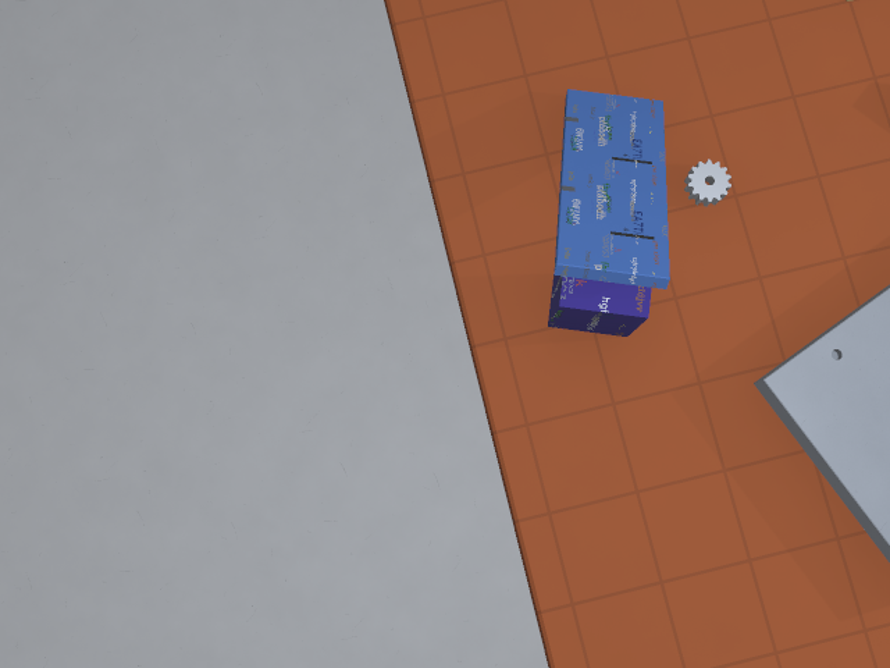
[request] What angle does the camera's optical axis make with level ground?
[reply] approx. 81 degrees
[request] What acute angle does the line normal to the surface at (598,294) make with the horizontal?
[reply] approx. 90 degrees
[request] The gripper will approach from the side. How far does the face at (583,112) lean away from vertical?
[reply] approx. 60 degrees
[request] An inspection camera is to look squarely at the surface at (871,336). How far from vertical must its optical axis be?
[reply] approx. 0 degrees
